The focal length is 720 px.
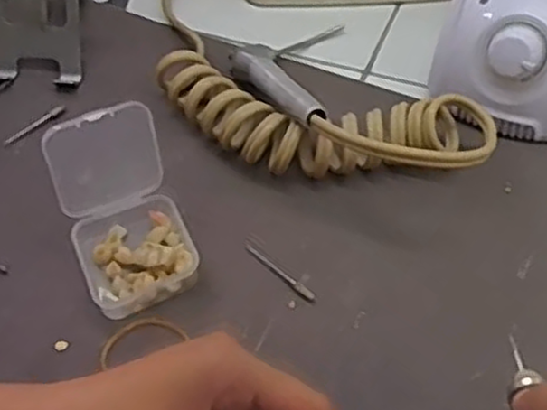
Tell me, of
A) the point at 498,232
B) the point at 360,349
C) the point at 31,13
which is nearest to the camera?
the point at 360,349

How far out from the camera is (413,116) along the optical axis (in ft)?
1.30

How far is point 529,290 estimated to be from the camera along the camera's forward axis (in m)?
0.36

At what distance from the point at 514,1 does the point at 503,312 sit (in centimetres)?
17.7

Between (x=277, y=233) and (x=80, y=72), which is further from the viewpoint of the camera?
(x=80, y=72)

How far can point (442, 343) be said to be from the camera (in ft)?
1.15

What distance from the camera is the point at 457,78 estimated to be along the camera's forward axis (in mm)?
429

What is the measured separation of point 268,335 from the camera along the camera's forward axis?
0.35 m

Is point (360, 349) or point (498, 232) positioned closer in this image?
point (360, 349)

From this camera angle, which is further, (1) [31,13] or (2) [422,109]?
(1) [31,13]

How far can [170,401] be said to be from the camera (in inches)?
10.75

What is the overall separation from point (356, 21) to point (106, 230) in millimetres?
238

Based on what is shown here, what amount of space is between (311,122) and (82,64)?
0.18 m

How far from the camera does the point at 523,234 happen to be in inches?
15.14

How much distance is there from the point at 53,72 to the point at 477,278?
0.30 metres

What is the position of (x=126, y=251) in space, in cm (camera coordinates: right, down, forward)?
(-7.7, 2.4, 37.7)

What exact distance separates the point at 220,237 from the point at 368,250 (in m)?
0.08

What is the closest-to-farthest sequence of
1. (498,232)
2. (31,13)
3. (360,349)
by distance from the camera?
(360,349), (498,232), (31,13)

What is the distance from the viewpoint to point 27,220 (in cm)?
39.4

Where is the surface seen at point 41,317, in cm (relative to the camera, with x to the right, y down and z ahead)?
(-11.5, 5.6, 35.8)

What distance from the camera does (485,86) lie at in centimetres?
41.4

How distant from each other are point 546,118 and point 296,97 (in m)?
0.14

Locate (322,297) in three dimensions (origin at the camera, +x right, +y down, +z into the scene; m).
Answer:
(0.025, 0.047, 0.366)
